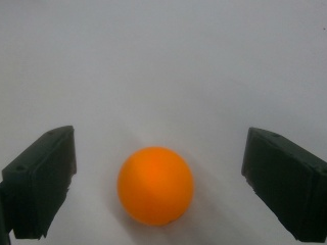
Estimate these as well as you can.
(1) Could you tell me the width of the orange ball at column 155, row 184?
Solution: 4.0 cm
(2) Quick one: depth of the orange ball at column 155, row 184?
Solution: 11.1 cm
